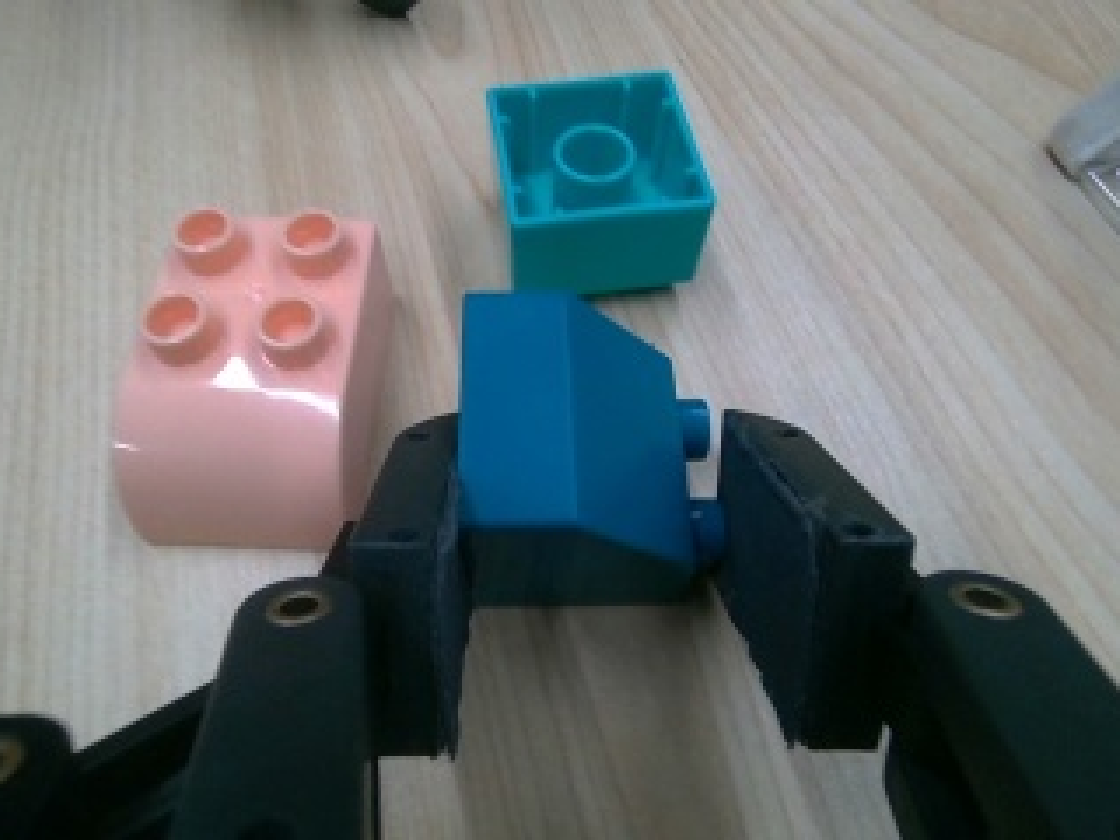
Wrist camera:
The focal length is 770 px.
- Picture this frame reflected across its horizontal center line. On which side of the blue brick at [565, 442], right or left, does the pink brick at [260, 372] land?
- left
- Project the centers of the pink brick at [260, 372] and the teal brick at [600, 180] onto the image's horizontal axis. Which end of the resulting interval, right or left, comes from the teal brick at [600, 180]?
- right
- Towing the blue brick at [565, 442] and the teal brick at [600, 180] away from the lens together, is the teal brick at [600, 180] the trailing one?
- no
- Someone says the blue brick at [565, 442] is farther from the camera than the teal brick at [600, 180]. Are they right?
- no
